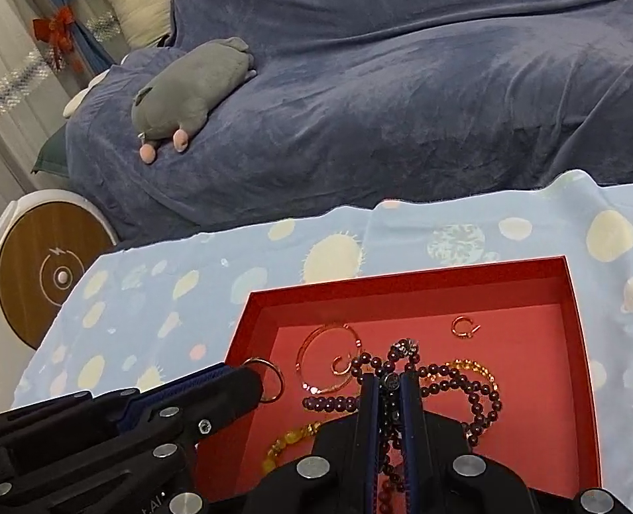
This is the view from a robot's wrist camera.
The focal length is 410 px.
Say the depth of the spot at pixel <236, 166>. 37.5 in.
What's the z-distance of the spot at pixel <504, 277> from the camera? 9.9 in.
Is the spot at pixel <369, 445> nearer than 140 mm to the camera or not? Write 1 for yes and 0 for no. 1
